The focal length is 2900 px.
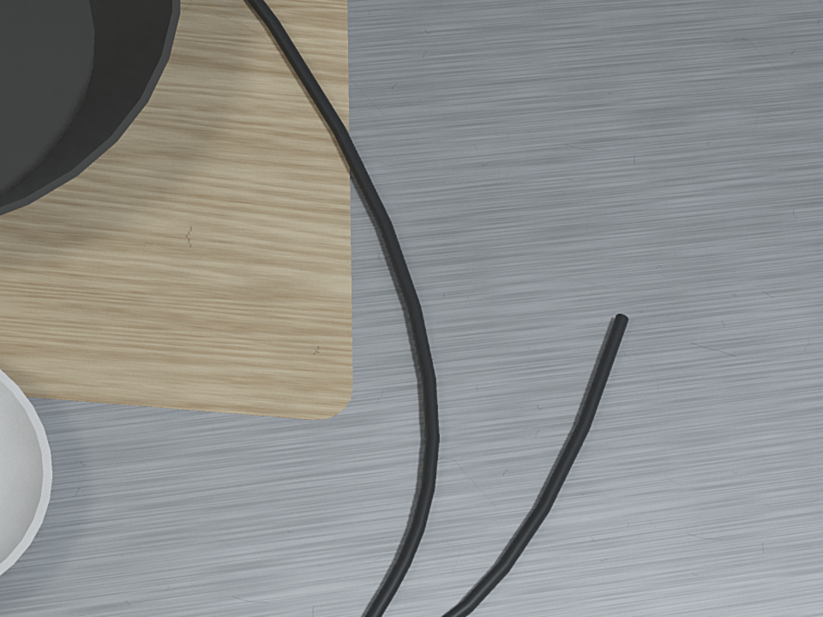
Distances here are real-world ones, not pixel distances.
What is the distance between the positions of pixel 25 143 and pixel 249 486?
15.5cm

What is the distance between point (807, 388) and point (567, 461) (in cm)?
10.4

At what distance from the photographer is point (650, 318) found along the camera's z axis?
3.527ft

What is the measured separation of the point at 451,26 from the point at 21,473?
0.880 ft

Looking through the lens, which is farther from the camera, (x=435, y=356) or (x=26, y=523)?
(x=435, y=356)

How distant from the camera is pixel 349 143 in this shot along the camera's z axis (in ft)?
3.546

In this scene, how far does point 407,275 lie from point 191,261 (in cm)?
7.9

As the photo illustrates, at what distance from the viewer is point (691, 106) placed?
1130mm

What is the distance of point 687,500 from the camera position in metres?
1.038

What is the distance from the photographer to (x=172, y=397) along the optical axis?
1016mm

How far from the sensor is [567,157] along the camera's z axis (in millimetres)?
1105

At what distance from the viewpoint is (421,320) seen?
1047mm

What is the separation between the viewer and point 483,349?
105.3 cm

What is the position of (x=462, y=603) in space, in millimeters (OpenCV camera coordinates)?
(17, 101, 992)

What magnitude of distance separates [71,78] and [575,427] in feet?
0.744

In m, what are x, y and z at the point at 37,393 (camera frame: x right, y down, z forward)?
(-0.130, 0.030, 1.005)

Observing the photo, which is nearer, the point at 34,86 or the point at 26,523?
the point at 26,523

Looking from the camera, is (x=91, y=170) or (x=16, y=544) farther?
(x=91, y=170)

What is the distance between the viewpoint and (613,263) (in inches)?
42.69

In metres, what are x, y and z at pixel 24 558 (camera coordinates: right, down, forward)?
(-0.130, 0.084, 0.972)

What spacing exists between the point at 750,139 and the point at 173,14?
0.237 meters
